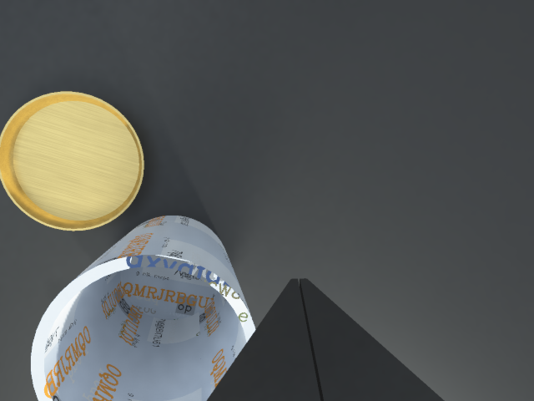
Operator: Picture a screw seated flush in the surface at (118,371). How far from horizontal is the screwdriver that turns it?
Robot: 3 degrees
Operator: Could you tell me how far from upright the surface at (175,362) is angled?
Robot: 3 degrees
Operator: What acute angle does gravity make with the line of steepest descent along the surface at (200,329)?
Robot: 3 degrees
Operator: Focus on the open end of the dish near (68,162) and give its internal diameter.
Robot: 7.3 cm
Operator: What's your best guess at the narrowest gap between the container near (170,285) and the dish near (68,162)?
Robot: 1.1 cm
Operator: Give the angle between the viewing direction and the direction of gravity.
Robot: 12 degrees
